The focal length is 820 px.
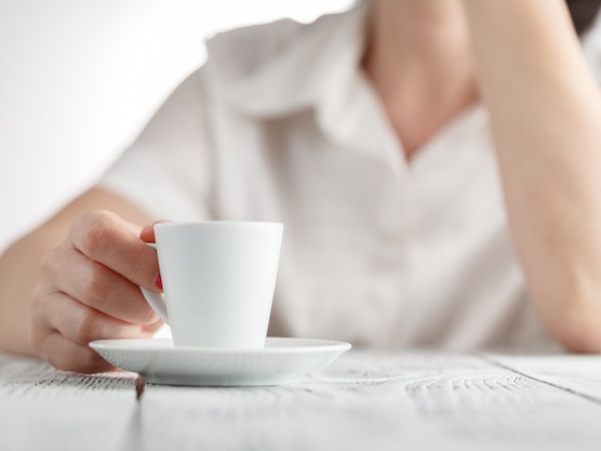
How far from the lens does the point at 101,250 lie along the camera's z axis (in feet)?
1.78

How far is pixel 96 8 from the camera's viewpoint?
406 cm

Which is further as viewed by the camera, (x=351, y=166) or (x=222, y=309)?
(x=351, y=166)

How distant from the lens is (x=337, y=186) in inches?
51.8

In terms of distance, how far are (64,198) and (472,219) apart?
310 centimetres

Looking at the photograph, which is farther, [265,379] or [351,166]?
[351,166]

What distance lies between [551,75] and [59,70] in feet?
11.1

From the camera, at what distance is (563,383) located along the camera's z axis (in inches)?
21.8

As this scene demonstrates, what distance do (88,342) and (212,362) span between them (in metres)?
0.15

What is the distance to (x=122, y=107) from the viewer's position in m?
4.08

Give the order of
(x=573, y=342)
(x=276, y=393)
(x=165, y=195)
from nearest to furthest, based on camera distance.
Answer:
(x=276, y=393)
(x=573, y=342)
(x=165, y=195)

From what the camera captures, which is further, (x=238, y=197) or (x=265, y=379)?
(x=238, y=197)

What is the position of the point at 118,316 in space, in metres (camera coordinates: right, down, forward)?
(-0.13, 0.06, 0.58)

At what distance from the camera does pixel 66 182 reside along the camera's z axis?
13.2ft

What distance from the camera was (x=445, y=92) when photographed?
1.37 metres

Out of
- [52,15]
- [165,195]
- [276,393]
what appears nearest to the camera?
[276,393]

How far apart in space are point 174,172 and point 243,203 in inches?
5.1

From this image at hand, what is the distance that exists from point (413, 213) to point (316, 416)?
2.92 ft

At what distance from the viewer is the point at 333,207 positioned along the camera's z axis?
1.32m

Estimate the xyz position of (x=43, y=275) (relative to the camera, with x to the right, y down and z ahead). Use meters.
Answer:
(-0.19, 0.04, 0.62)

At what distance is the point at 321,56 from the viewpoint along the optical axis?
4.25ft

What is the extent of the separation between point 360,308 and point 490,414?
86 cm

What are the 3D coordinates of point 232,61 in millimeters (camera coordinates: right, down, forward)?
(-111, -269, 1352)
